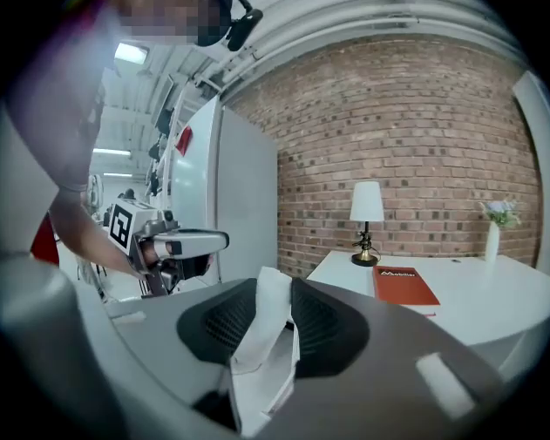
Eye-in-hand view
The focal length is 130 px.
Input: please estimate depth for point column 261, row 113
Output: I'd say 41.6 inches.
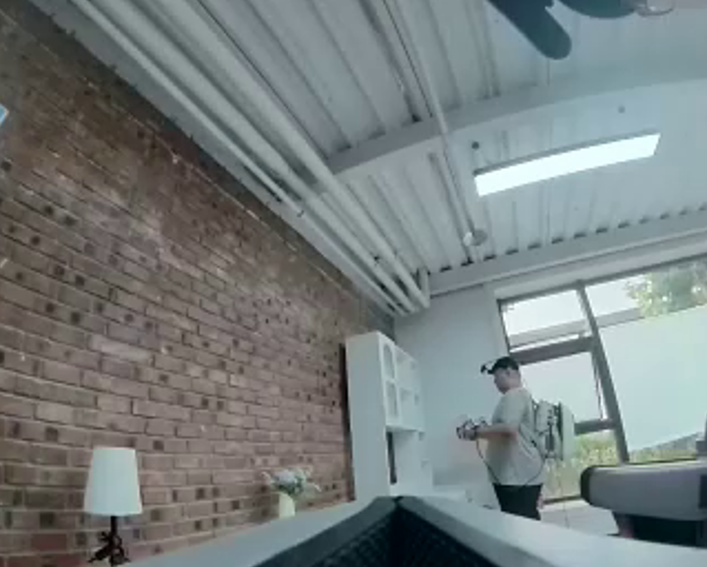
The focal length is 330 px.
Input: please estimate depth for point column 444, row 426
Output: I'd say 115.6 inches.
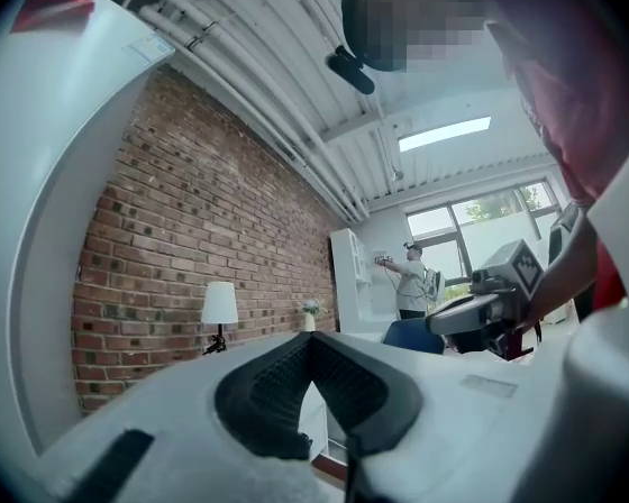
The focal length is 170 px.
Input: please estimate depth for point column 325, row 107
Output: I'd say 59.2 inches.
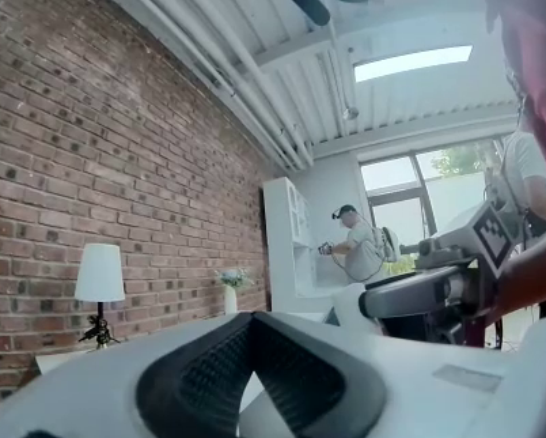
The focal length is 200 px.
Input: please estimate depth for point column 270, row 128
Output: I'd say 85.8 inches.
